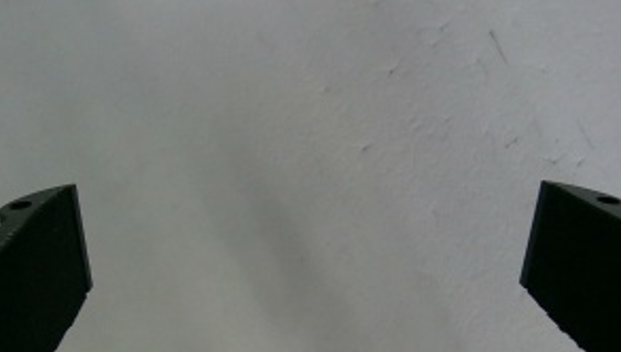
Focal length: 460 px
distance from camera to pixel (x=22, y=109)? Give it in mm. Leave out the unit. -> 179
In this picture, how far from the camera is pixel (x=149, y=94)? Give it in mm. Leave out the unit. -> 184
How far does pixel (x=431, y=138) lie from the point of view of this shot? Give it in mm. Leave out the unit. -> 197
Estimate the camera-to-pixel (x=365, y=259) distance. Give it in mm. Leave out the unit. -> 195
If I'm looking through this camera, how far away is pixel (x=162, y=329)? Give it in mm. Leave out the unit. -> 187
